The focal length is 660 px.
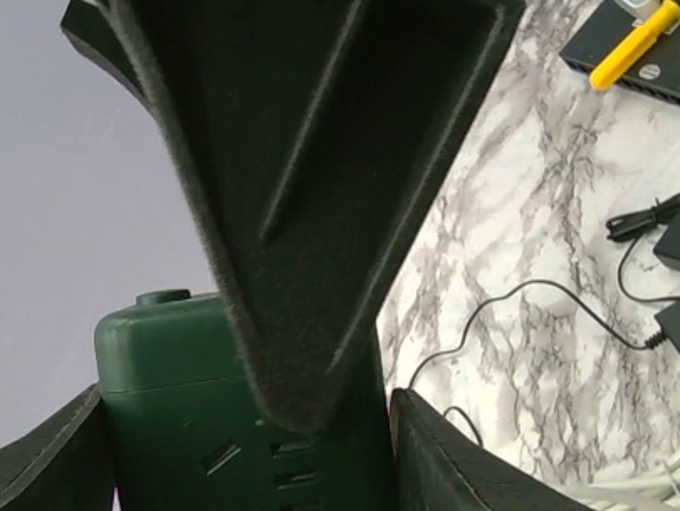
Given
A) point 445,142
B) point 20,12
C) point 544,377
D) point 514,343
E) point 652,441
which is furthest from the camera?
point 20,12

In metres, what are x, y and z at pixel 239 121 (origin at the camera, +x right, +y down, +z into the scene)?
(-0.017, -0.022, 0.113)

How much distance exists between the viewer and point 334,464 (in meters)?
0.12

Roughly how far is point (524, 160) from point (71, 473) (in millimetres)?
621

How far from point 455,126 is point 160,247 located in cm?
68.4

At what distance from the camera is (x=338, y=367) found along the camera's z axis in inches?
4.58

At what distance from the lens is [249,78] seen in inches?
4.43

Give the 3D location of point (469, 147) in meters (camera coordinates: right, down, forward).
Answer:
(0.140, -0.117, 0.748)

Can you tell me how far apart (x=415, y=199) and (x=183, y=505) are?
0.234ft

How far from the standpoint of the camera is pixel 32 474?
0.09 metres

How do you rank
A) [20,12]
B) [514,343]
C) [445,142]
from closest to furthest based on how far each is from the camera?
[445,142], [514,343], [20,12]

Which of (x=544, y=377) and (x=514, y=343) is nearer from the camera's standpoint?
(x=544, y=377)

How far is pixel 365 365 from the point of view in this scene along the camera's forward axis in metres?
0.13

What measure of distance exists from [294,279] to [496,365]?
478mm

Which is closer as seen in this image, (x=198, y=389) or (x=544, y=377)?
(x=198, y=389)

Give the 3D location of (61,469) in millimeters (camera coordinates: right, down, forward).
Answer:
(-44, 34, 97)

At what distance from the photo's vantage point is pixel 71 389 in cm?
64.9

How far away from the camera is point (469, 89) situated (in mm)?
110

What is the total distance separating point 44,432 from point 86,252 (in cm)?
62.6

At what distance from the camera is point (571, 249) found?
0.57 meters

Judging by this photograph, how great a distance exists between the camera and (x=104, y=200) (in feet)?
2.36

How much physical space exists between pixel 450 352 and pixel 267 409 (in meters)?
0.51

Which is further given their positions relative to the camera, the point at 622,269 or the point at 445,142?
the point at 622,269
